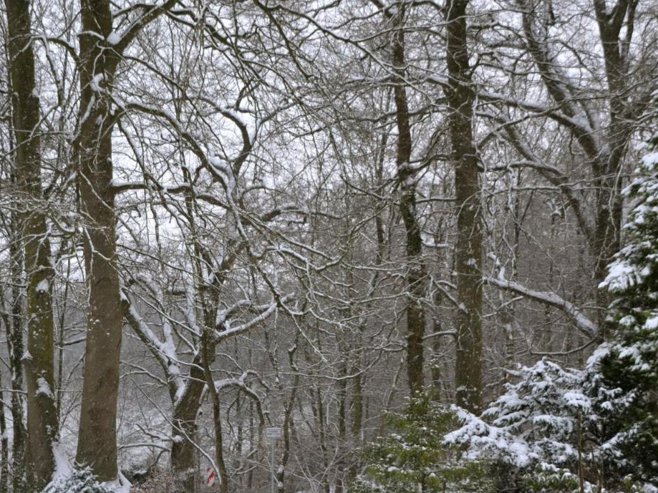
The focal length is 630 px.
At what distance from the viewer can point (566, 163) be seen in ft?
38.6

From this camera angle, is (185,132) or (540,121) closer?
(185,132)

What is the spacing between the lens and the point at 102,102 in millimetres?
7848

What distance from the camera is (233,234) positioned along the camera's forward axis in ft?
27.2

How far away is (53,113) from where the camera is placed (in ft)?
40.2

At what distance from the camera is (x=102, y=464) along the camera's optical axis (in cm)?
943

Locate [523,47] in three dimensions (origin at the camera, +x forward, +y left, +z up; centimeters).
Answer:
(981, -296, 303)

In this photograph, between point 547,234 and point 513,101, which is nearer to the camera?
point 513,101

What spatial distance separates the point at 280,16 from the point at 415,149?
9.56 meters

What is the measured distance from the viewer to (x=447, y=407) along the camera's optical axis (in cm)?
1023

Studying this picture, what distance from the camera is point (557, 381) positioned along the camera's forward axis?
27.4ft

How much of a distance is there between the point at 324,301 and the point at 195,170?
3.55 metres

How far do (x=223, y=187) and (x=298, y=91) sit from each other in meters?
1.36

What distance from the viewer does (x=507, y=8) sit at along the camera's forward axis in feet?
33.1

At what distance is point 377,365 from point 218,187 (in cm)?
1181

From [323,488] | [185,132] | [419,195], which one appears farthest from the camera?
[323,488]

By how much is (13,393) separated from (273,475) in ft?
22.4

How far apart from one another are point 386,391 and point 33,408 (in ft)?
40.0

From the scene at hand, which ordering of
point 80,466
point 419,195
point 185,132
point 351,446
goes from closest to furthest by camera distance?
point 185,132
point 80,466
point 419,195
point 351,446

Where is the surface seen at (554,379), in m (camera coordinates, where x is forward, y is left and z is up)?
(8.36, -3.00, -1.77)

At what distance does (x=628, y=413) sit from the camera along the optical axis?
775 centimetres

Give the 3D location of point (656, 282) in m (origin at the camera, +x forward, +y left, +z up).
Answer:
(7.69, -3.97, -0.45)

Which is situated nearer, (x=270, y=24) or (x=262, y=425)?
(x=270, y=24)
